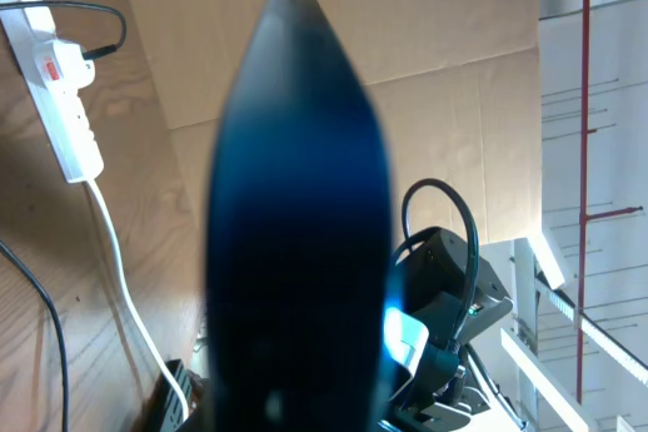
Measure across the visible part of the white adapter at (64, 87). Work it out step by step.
True size ≈ 6.9 cm
Edge pixels: (34, 100), (94, 75)
Size in pixels = sqrt((94 - 34)^2 + (100 - 75)^2) = 65 px
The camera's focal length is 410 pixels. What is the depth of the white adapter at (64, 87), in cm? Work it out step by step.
Depth = focal length * true size / size in pixels = 410 * 6.9 / 65 = 43.5 cm
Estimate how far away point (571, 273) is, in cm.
330.1
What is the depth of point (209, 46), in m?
0.823
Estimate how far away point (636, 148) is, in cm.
290.6
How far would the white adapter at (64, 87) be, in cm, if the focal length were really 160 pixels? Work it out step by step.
Depth = focal length * true size / size in pixels = 160 * 6.9 / 65 = 17.0 cm
